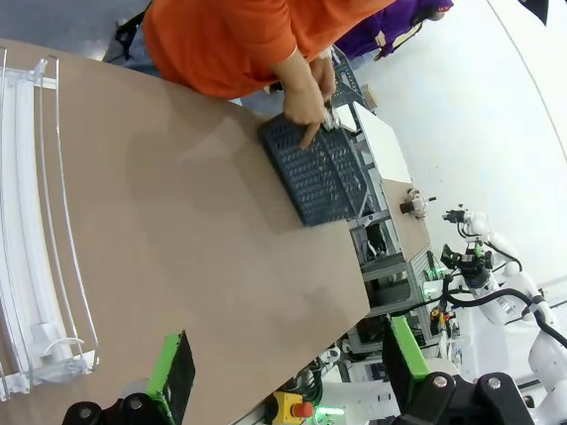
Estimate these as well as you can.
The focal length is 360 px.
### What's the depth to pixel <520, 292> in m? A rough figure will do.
0.83 m

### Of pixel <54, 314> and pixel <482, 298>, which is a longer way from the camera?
pixel <482, 298>

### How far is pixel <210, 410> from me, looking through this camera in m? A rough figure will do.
0.46 m

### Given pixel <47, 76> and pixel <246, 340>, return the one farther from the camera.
pixel <246, 340>

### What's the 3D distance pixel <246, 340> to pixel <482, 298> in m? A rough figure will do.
0.69 m

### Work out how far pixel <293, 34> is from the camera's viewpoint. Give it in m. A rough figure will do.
0.60 m

